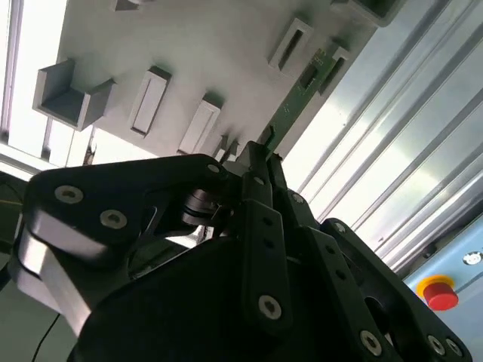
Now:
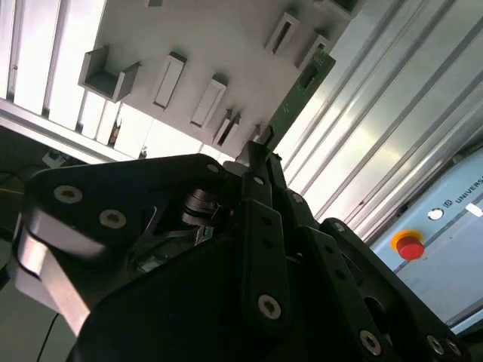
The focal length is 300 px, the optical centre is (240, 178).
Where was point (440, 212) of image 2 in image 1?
[478, 256]
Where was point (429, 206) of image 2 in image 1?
[465, 248]
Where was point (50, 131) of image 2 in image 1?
[11, 158]
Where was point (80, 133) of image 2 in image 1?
[47, 160]
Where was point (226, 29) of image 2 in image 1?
[220, 39]
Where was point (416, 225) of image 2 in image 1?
[449, 269]
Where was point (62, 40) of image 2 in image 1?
[17, 51]
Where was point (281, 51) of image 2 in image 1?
[290, 67]
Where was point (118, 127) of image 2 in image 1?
[92, 153]
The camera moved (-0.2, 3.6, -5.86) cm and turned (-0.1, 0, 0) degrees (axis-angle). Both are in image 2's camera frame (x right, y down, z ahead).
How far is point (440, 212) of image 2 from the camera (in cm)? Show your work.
Same point in image 1: (478, 256)
Lens distortion: small
Corrected for the turn = (478, 256) rotated by (0.1, 0, 0) degrees = (478, 255)
Disparity in y = 255 − 212 = 43 px
Pixels from centre = 255 − 178 = 77 px
Depth = (focal length × move down − pixels from centre × move ahead) ÷ disparity = (300 × 3.6 − 77 × (-5.86)) ÷ 43 = (1080 − (-451.22)) ÷ 43 = 1531.22 ÷ 43 = 35.6 cm
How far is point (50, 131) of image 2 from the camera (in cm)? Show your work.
Same point in image 1: (11, 158)
Lens distortion: small
Corrected for the turn = (11, 158) rotated by (0.1, 0, 0) degrees = (11, 157)
Disparity in x = 11 − 50 = -39 px
Pixels from centre = 11 − 240 = -229 px
Depth = (focal length × move right − pixels from centre × move ahead) ÷ disparity = (300 × (-0.2) − (-229) × (-5.86)) ÷ (-39) = (-60 − 1341.94) ÷ (-39) = -1401.94 ÷ (-39) = 35.9 cm
